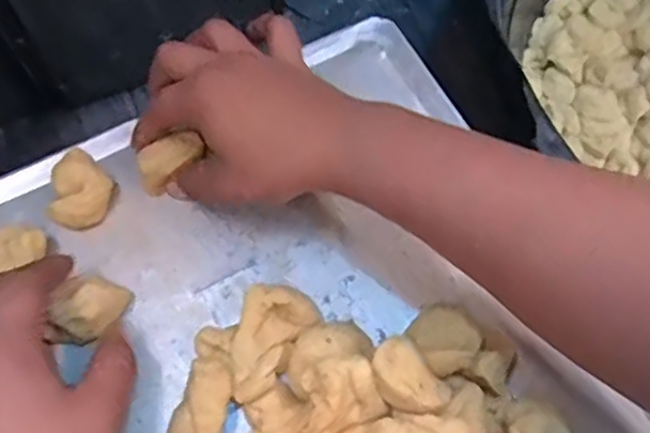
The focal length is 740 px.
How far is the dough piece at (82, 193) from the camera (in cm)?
41.6
